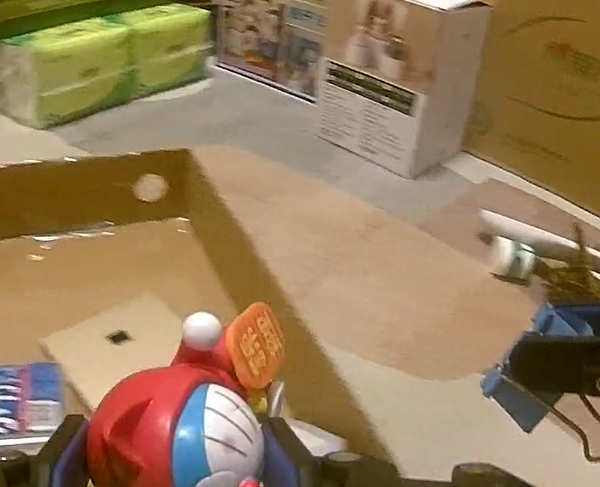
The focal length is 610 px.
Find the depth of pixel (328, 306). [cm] Somewhere near 43.7 centimeters.
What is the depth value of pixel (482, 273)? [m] Depth: 0.505 meters.
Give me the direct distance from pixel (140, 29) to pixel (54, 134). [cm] Roughly 16.2 centimeters.
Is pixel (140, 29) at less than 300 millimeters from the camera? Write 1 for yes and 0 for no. 0
